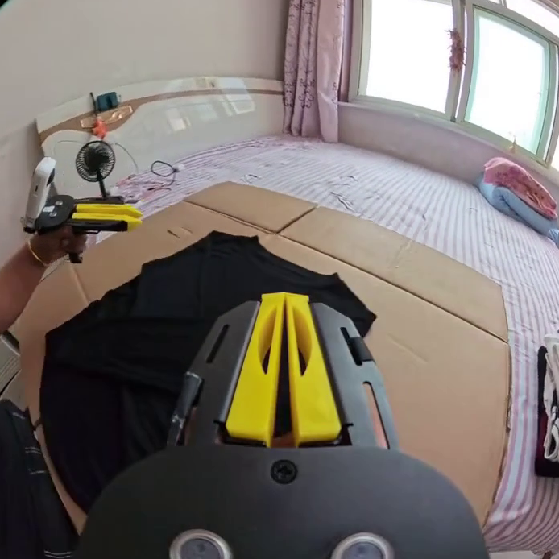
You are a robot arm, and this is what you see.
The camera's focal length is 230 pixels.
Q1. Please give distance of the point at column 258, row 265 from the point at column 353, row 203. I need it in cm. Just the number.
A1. 68.4

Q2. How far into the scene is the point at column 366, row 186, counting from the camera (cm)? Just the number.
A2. 123.7

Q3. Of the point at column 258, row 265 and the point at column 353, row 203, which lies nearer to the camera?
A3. point at column 258, row 265

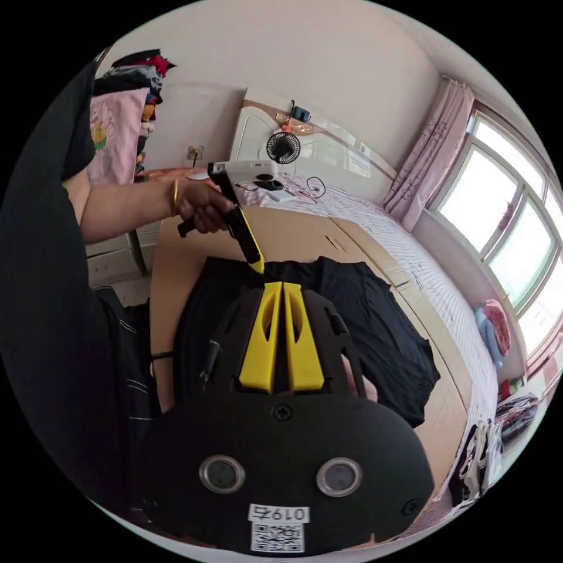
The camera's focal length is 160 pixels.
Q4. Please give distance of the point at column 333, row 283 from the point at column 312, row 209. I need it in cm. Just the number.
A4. 70.9

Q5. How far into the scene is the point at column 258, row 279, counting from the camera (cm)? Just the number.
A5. 39.9

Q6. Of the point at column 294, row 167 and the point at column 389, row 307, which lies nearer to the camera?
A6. point at column 389, row 307

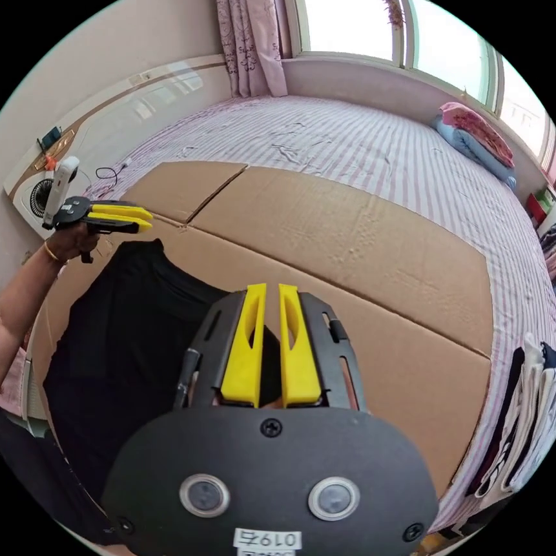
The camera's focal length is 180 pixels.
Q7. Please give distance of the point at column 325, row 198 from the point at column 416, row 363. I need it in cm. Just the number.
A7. 40.1

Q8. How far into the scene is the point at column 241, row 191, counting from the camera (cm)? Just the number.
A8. 46.5

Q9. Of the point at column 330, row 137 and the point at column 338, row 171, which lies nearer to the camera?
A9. point at column 338, row 171

